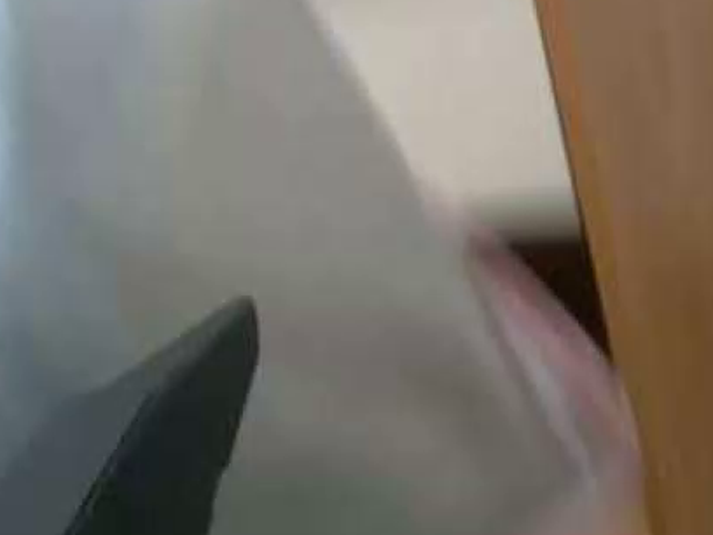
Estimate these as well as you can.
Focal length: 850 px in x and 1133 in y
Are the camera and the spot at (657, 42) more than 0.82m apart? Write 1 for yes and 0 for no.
0
